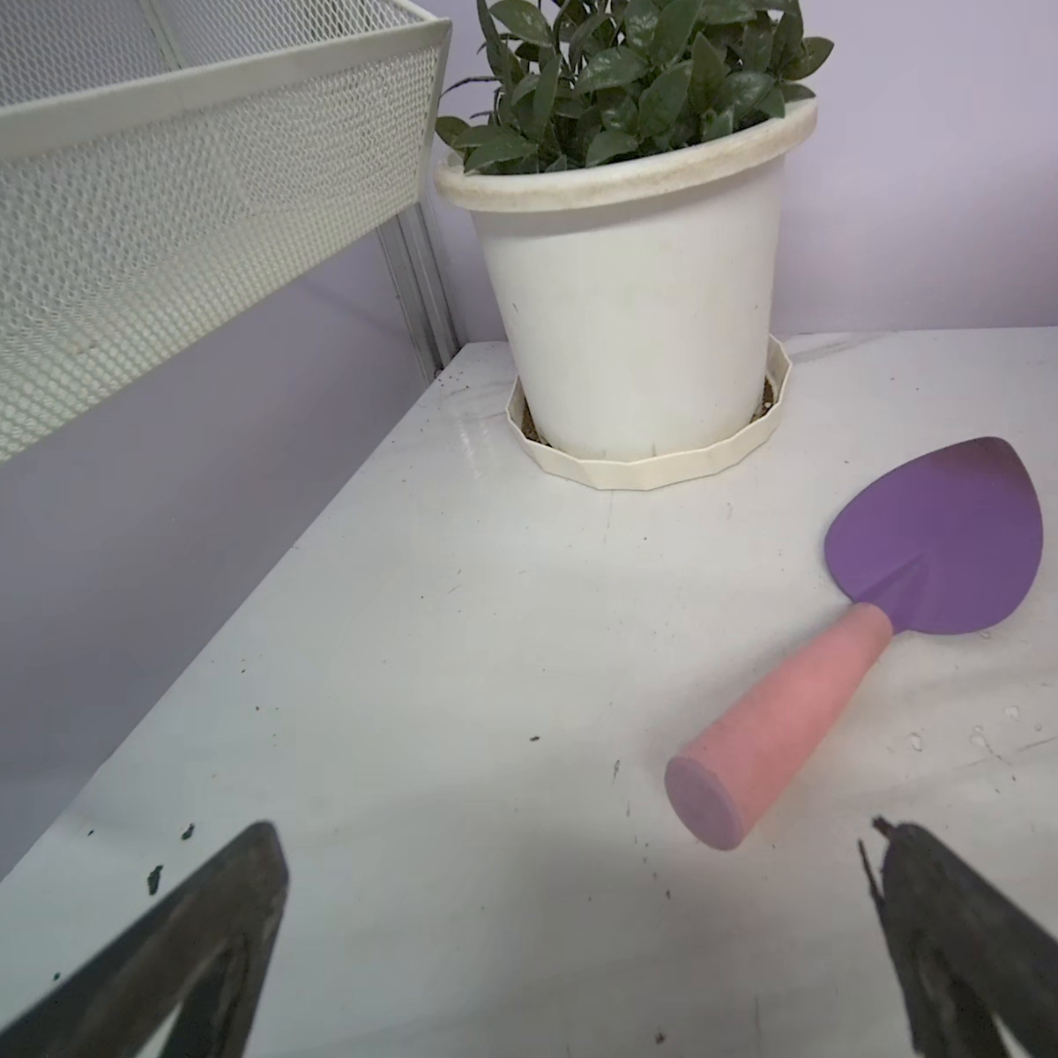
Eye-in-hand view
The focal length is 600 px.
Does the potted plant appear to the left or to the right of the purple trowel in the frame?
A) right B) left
B
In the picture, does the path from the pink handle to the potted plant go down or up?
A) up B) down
A
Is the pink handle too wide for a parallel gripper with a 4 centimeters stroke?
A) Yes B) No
B
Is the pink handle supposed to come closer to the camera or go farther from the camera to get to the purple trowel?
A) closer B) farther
B
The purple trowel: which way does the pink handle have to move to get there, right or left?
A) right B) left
A
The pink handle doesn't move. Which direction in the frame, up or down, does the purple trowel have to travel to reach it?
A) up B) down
B
